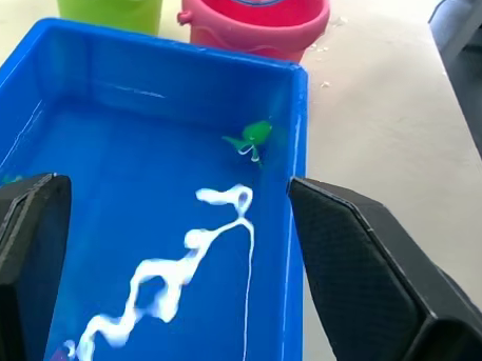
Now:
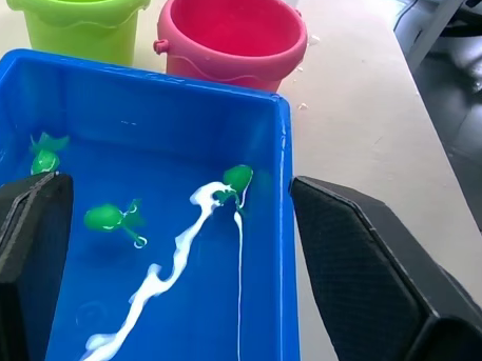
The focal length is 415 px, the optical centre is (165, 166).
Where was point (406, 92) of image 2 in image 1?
[432, 71]
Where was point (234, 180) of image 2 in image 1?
moved
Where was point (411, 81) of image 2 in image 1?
[439, 62]
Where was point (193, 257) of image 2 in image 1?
moved
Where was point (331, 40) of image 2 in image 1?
[358, 22]
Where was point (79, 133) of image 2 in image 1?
[104, 100]
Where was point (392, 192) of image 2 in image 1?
[412, 169]
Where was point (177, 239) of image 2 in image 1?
moved
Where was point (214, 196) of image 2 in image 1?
moved
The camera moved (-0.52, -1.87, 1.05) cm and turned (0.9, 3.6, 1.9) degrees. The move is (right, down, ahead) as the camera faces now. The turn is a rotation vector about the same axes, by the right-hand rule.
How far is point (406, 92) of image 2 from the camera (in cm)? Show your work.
Match in image 1: (432, 71)
Lens distortion: too large to triangulate
Estimated depth: about 42.5 cm
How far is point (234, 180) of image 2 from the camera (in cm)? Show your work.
Match in image 1: it moved, so can't triangulate
Estimated depth: about 27.7 cm
